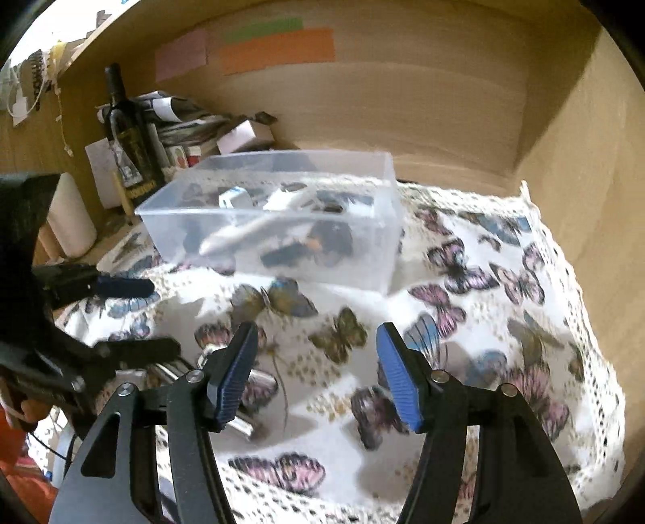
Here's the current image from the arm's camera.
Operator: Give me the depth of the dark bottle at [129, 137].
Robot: 26.0 centimetres
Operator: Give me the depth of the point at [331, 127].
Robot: 36.6 centimetres
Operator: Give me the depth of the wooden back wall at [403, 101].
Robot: 30.3 centimetres
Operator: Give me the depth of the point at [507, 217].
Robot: 27.1 centimetres
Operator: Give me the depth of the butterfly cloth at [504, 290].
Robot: 19.5 centimetres
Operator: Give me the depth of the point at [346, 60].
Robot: 28.0 centimetres
